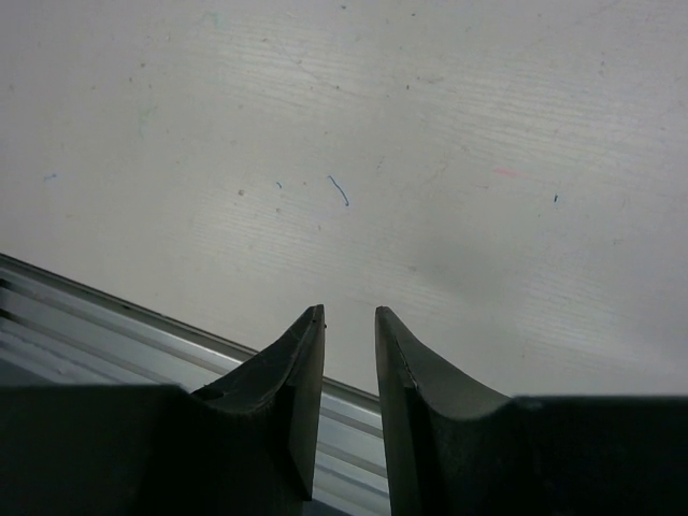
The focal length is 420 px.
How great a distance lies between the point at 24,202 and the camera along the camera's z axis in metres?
0.368

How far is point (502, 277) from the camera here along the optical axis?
0.266 m

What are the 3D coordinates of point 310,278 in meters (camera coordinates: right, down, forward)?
(-0.030, 0.010, 0.303)

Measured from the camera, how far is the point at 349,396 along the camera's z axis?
0.309 m

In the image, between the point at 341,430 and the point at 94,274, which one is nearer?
the point at 341,430

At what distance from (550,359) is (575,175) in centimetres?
11.4

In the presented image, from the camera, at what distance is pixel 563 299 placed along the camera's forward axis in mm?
258

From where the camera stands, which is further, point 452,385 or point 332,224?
point 332,224

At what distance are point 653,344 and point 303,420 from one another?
0.795 ft

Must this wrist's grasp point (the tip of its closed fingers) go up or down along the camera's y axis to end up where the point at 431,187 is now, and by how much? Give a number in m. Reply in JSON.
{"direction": "up", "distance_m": 0.067}

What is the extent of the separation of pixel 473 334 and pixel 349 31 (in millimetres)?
211

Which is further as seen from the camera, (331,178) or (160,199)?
(160,199)

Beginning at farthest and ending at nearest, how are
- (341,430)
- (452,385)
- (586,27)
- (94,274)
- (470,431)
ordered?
(94,274) → (341,430) → (586,27) → (452,385) → (470,431)

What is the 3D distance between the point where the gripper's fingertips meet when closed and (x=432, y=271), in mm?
140

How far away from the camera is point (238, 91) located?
0.967 ft

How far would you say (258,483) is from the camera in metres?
0.062

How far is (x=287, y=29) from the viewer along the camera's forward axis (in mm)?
278

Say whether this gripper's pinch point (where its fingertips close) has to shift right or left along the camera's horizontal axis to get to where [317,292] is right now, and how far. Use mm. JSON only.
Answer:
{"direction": "left", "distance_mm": 24}

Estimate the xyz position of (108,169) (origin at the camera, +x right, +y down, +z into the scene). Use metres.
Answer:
(-0.197, -0.077, 0.337)

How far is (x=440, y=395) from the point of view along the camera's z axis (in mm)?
73

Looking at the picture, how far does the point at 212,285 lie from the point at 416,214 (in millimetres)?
166

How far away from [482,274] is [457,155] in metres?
0.076

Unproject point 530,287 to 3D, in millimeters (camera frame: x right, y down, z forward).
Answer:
(111, 14, 262)

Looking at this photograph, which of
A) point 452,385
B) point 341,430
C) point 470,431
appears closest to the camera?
point 470,431

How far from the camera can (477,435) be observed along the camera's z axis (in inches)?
1.73

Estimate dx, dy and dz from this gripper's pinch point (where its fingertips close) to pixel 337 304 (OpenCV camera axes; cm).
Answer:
(-1.0, 1.0, 15.1)

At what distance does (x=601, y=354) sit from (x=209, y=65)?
0.324m
